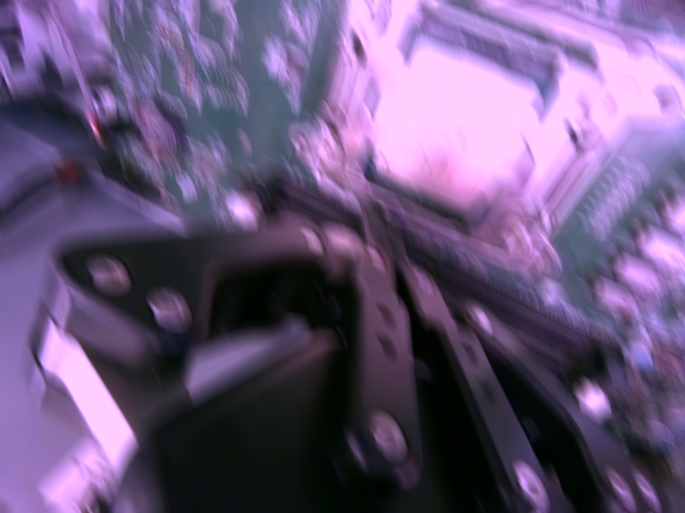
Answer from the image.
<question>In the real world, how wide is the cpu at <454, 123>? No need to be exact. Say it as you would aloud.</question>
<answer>four centimetres</answer>
